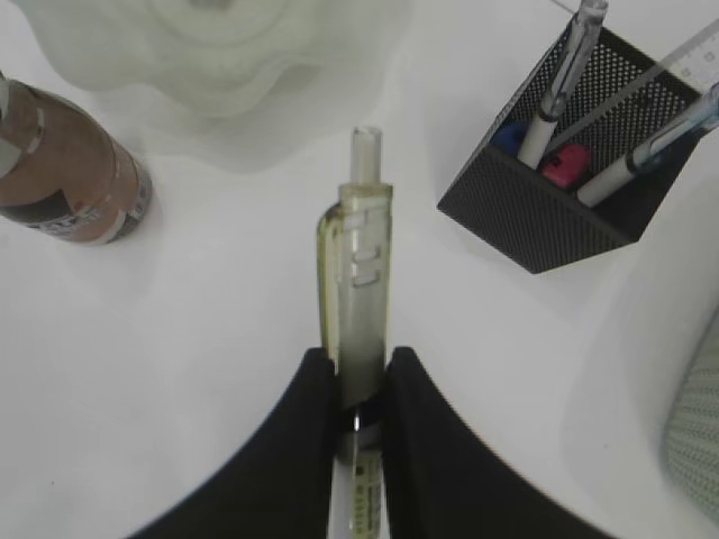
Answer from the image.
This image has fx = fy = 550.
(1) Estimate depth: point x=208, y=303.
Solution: approx. 12.2 in
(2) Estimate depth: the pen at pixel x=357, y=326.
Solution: approx. 4.4 in
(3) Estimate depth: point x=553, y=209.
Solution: approx. 9.4 in
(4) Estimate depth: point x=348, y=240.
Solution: approx. 4.2 in
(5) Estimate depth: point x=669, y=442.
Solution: approx. 12.0 in
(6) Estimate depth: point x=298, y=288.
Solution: approx. 12.3 in
